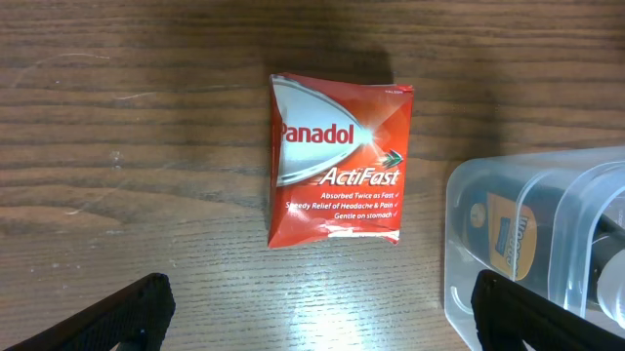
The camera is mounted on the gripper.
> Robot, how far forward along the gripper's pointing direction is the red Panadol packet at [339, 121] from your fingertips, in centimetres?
about 7.3 cm
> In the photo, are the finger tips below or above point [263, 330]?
above
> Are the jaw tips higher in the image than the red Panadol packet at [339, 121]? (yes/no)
no
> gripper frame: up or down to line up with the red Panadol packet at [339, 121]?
up
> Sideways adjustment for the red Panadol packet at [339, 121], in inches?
right by 0.5 in
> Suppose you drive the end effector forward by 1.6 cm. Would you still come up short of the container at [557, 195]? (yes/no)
yes
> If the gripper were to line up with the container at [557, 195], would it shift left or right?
right
